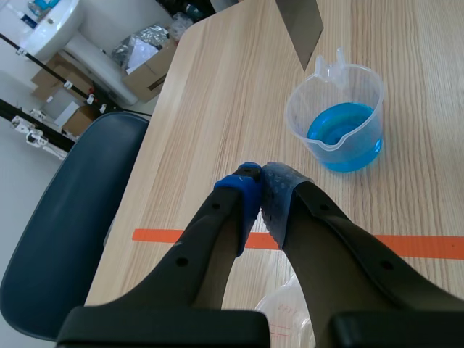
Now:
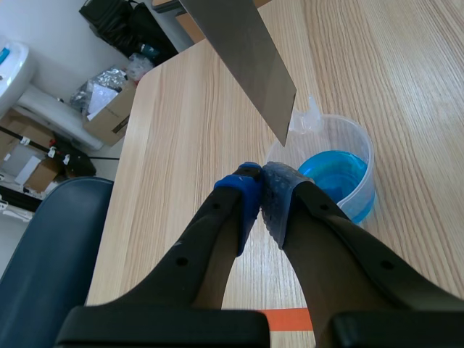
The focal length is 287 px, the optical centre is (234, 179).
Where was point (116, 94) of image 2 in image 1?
[156, 52]
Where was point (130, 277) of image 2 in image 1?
[155, 200]
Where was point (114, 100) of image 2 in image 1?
[153, 57]
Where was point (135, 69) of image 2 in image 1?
[177, 29]
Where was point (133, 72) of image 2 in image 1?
[175, 31]
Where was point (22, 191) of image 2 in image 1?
[60, 131]
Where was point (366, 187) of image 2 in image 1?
[371, 126]
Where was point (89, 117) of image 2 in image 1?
[128, 71]
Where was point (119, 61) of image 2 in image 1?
[163, 19]
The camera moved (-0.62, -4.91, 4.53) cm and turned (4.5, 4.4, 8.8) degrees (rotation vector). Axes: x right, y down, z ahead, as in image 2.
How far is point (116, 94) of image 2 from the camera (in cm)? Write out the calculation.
Match in image 1: (156, 52)
Lens distortion: small
Without the rotation = (156, 52) rotated by (-4.5, -4.4, -8.8) degrees = (118, 90)
Parallax in y = 90 − 94 = -4 px, too small to triangulate
Depth ≈ 197.6 cm
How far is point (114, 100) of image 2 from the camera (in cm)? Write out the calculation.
Match in image 1: (153, 57)
Lens distortion: small
Without the rotation = (153, 57) rotated by (-4.5, -4.4, -8.8) degrees = (115, 95)
Parallax in y = 95 − 100 = -5 px, too small to triangulate
Depth ≈ 195.8 cm
